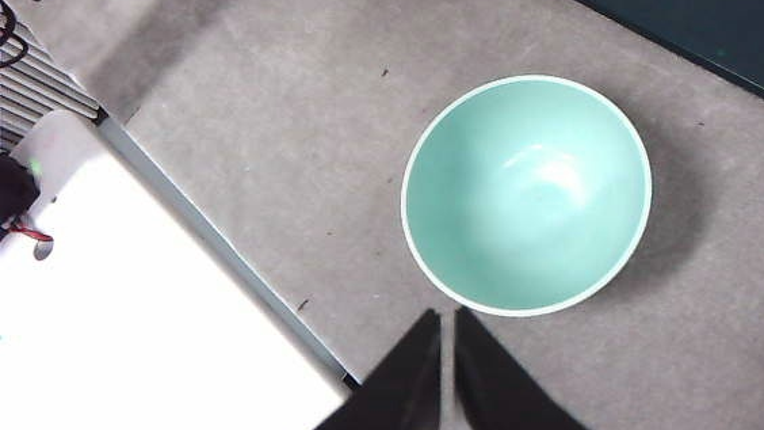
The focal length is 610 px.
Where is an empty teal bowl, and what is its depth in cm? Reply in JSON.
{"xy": [526, 193], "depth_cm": 34.2}
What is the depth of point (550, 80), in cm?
30.3
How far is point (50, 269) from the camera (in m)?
0.45
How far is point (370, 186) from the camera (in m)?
0.38
